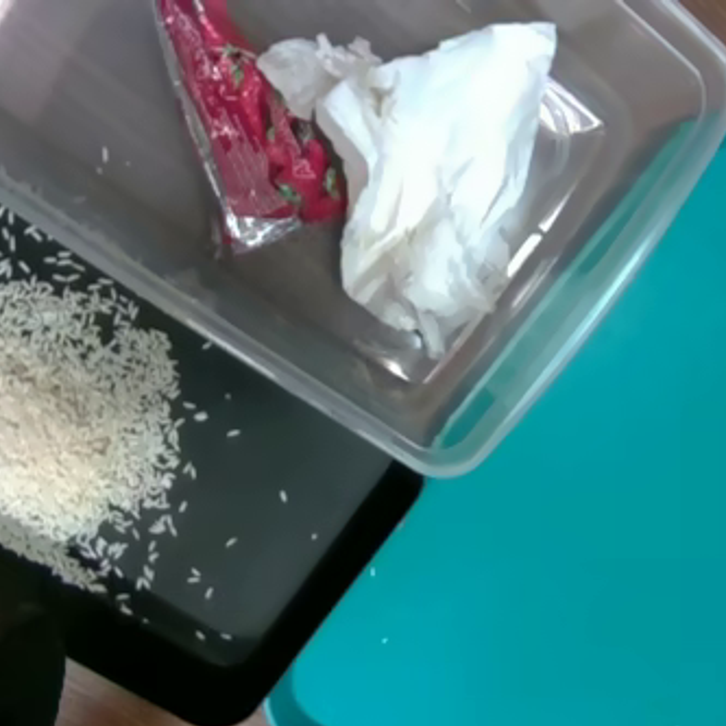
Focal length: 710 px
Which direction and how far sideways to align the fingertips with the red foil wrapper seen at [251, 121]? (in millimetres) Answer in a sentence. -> I need to move sideways to line up with the red foil wrapper seen at [251, 121], and the move is 64 millimetres to the left.
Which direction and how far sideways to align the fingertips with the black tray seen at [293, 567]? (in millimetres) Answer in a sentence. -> I need to move sideways to line up with the black tray seen at [293, 567], and the move is 60 millimetres to the left.
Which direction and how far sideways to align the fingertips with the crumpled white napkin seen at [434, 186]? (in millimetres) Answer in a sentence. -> I need to move sideways to line up with the crumpled white napkin seen at [434, 186], and the move is 13 millimetres to the right.
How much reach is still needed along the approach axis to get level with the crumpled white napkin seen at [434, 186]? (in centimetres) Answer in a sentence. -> In the pointing direction, the distance still to close between the jaws and the crumpled white napkin seen at [434, 186] is 23.9 centimetres.
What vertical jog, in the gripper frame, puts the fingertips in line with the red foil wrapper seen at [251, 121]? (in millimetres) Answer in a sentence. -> The up/down offset of the red foil wrapper seen at [251, 121] from the tool axis, in the tool frame, is 45 millimetres up.
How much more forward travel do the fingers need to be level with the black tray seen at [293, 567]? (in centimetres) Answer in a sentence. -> Moving straight along its axis, the tool tip reaches the level of the black tray seen at [293, 567] after 23.4 centimetres.
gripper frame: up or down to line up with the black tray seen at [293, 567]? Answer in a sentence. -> In the gripper's frame, pointing straight at the black tray seen at [293, 567] requires the gripper to move down.
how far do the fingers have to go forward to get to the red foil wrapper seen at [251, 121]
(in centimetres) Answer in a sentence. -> Along the tool axis, the red foil wrapper seen at [251, 121] sits beyond the tool tip by 24.9 centimetres.
